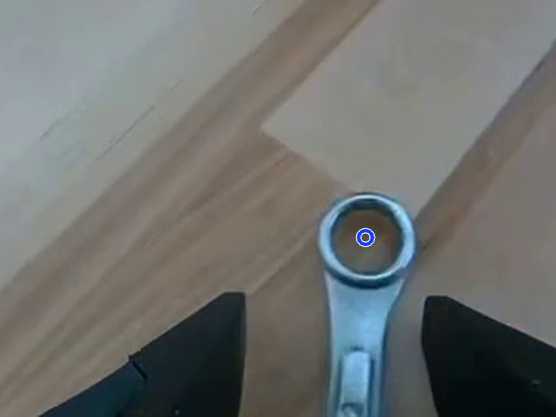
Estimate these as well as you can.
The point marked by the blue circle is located 22 millimeters from the end effector's fingertips.
